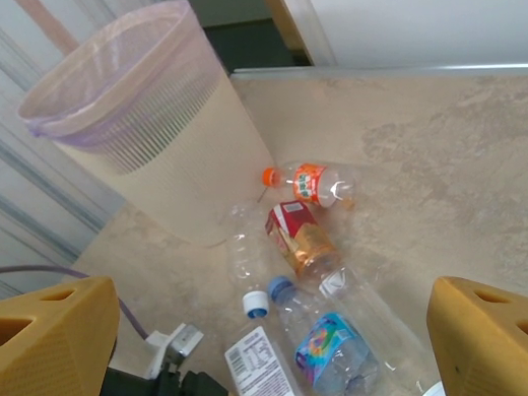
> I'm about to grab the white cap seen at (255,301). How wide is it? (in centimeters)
3.1
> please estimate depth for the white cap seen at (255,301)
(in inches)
18.8
